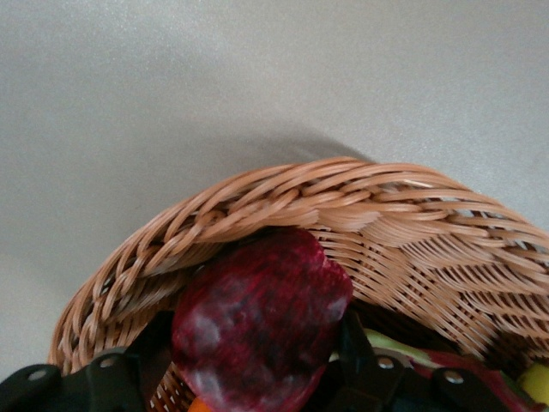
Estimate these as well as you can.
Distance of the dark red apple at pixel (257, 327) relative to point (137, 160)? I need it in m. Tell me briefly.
Best guess: 0.110 metres.
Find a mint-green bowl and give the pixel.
I can't find the mint-green bowl in this picture.
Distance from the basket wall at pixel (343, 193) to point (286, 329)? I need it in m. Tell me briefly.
Roughly 0.055 metres in a straight line.
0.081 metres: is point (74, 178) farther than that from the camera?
yes
